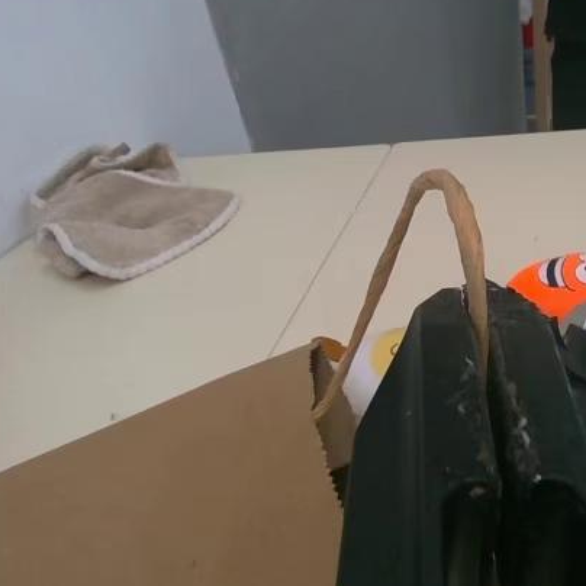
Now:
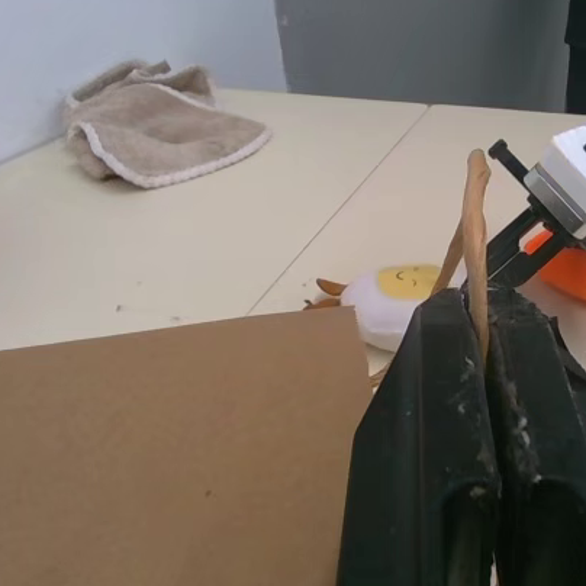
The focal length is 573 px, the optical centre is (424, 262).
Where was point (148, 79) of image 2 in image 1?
[110, 164]
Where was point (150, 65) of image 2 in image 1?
[110, 149]
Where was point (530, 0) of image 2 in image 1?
[474, 21]
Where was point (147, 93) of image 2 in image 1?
[110, 181]
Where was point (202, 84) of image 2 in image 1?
[164, 159]
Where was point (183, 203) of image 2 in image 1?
[162, 290]
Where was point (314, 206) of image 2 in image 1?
[292, 273]
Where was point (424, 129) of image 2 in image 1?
[389, 172]
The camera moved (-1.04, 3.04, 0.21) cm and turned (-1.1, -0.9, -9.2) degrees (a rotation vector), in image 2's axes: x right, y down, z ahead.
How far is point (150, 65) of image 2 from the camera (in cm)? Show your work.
Same point in image 1: (110, 149)
Lens distortion: small
Corrected for the turn = (110, 149) rotated by (1.1, 0.9, 9.2) degrees = (143, 91)
Disparity in y = 91 - 65 = 26 px
Pixels from centre = 91 - 262 = -171 px
Depth = (focal length · move down - pixels from centre · move ahead) / disparity = (573 · 3.04 - (-171) · 0.21) / 26 = (1741.92 - (-35.91)) / 26 = 1777.83 / 26 = 68.4 cm
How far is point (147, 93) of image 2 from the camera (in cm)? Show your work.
Same point in image 1: (110, 181)
Lens distortion: small
Corrected for the turn = (110, 181) rotated by (1.1, 0.9, 9.2) degrees = (138, 122)
Disparity in y = 122 - 93 = 29 px
Pixels from centre = 122 - 262 = -140 px
Depth = (focal length · move down - pixels from centre · move ahead) / disparity = (573 · 3.04 - (-140) · 0.21) / 29 = (1741.92 - (-29.4)) / 29 = 1771.32 / 29 = 61.1 cm
